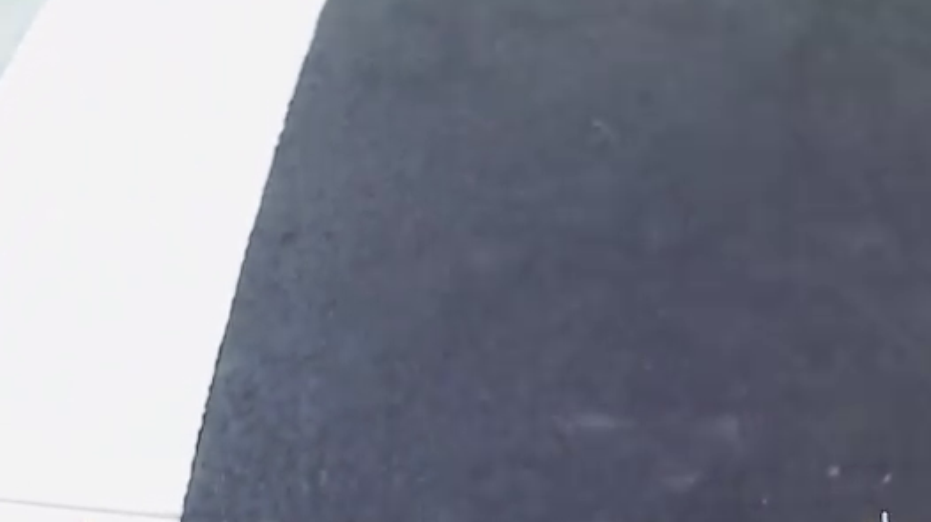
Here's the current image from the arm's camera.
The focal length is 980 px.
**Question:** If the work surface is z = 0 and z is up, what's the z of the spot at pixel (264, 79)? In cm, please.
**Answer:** 0.0

